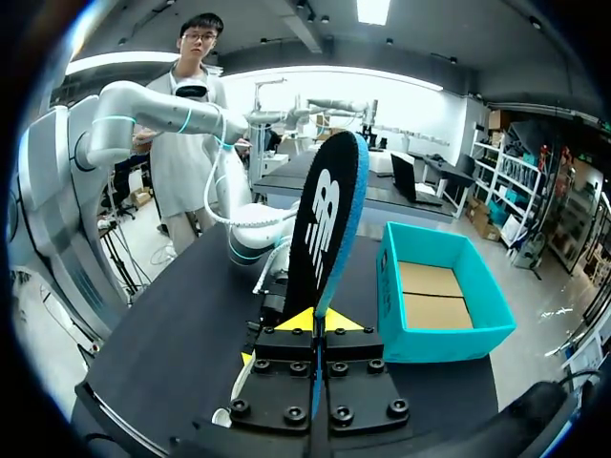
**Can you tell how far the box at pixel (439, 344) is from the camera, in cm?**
28

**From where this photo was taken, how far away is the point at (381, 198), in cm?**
114

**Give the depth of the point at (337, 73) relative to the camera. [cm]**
340

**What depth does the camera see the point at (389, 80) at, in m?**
3.26

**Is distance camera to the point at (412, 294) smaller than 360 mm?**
no

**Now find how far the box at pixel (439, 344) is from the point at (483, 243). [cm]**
305

